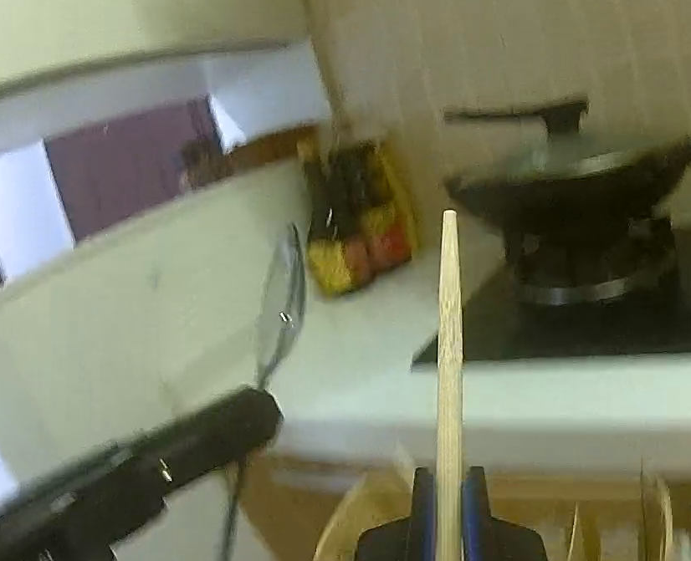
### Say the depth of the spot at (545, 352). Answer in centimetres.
45.0 centimetres.

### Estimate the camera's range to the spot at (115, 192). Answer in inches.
64.0 inches.

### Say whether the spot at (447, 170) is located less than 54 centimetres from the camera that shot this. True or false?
False.

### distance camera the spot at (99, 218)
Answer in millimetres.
1744 millimetres.

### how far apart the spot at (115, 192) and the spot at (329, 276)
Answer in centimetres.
111.4 centimetres.

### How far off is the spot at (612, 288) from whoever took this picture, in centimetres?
51.7 centimetres.

